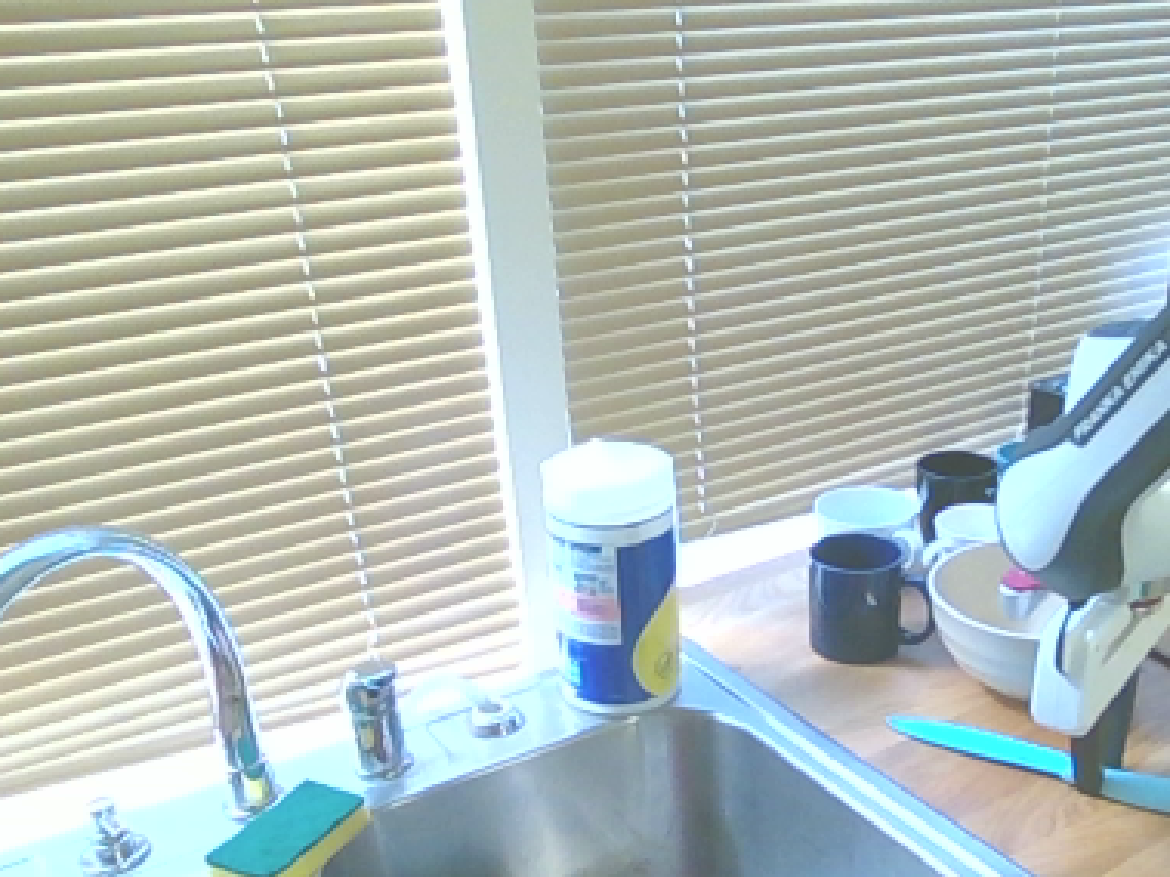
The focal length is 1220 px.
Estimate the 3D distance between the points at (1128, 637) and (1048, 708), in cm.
8.9
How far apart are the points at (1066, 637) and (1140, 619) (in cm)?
10.6
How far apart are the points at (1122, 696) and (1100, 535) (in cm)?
29.2
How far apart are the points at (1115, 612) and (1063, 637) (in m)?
0.054
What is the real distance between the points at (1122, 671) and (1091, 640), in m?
0.083
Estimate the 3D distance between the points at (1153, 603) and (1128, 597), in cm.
3.2
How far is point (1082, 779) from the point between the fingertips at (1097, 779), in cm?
3.6
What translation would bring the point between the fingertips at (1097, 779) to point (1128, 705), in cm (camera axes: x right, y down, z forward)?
1.7, -5.8, -1.6
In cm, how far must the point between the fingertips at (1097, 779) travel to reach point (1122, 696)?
6.8
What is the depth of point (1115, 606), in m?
0.805
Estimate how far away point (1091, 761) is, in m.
0.871
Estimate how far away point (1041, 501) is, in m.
0.672
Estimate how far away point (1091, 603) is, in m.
0.803
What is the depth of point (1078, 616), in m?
0.789
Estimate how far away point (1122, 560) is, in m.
0.670
